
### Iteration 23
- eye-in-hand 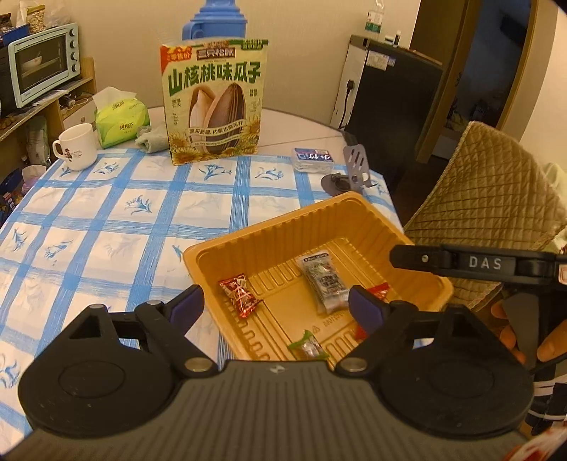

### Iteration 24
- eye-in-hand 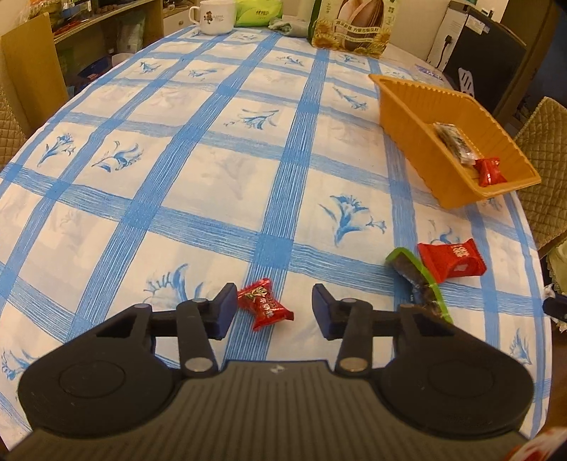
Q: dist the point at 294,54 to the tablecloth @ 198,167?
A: approximately 14.8in
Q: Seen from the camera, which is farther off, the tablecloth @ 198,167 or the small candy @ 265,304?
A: the tablecloth
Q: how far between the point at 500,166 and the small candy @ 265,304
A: approximately 18.4in
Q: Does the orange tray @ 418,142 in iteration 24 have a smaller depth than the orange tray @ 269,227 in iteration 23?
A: yes
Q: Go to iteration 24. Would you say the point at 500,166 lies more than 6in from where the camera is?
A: yes
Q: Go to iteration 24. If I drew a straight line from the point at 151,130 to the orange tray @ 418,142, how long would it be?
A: approximately 12.3in
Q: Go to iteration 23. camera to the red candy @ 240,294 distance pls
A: approximately 12.1in
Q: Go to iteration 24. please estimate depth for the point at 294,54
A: approximately 18.0in
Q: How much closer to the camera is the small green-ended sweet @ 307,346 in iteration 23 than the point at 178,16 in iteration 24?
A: 26.7in
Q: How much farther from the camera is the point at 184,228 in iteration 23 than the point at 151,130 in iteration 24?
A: 4.8in
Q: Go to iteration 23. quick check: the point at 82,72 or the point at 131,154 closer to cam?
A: the point at 131,154
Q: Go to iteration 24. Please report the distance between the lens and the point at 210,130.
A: approximately 11.1in
